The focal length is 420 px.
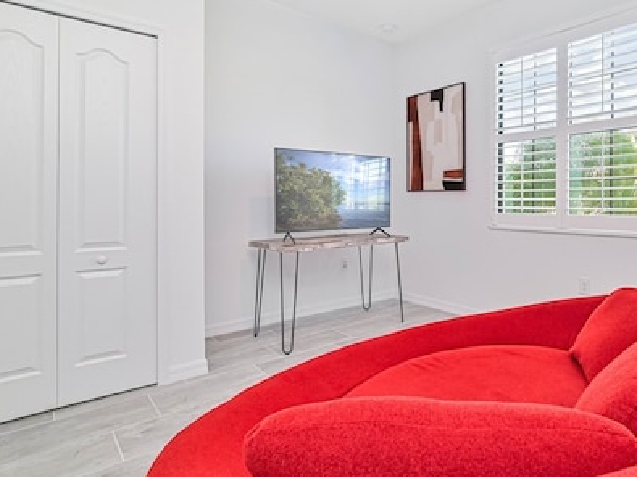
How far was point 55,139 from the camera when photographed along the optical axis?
240 centimetres

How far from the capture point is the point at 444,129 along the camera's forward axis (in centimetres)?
386

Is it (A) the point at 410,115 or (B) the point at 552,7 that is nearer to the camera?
(B) the point at 552,7

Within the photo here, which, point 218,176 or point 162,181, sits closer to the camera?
point 162,181

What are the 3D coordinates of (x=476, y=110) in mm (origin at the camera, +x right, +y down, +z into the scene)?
(1435, -1159, 3570)

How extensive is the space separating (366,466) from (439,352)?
38.2 inches

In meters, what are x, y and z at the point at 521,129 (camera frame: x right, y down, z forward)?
(1.67, -0.89, 3.19)

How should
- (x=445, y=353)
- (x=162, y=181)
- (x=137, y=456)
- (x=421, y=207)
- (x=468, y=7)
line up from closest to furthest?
(x=445, y=353), (x=137, y=456), (x=162, y=181), (x=468, y=7), (x=421, y=207)

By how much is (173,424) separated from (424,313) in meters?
2.38

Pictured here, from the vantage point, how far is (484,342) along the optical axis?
4.90 feet

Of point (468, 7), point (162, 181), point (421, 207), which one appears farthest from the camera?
point (421, 207)

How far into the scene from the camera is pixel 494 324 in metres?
1.51

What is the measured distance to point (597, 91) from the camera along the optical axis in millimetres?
2652

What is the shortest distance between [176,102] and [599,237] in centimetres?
292

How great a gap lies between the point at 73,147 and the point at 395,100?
3.05m

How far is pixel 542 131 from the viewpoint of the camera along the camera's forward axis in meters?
3.02

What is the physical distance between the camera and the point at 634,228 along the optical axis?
2.51 metres

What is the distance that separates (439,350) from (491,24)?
123 inches

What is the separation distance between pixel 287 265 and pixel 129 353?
1541mm

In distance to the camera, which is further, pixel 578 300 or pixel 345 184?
pixel 345 184

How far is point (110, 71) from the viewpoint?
8.19ft

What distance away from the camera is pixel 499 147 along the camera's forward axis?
3406 mm

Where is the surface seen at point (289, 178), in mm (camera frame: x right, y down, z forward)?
(-192, -476, 3352)
